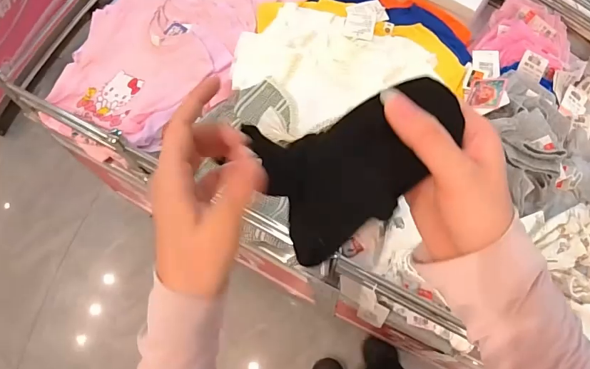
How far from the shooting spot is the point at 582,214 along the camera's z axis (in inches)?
24.28

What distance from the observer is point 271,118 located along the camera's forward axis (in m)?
0.73

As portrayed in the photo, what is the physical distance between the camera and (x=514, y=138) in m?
0.64

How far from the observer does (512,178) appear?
62.3 cm

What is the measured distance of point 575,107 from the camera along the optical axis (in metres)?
0.72

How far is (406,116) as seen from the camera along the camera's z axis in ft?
0.72

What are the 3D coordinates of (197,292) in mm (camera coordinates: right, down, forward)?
(-61, 64, 259)

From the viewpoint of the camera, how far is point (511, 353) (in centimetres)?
24.6

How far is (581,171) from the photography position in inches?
25.66

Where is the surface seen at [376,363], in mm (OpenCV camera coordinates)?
(247, 553, 1268)

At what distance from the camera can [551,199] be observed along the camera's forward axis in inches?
25.31

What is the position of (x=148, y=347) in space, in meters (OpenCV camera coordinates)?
(-0.106, 0.108, 0.280)
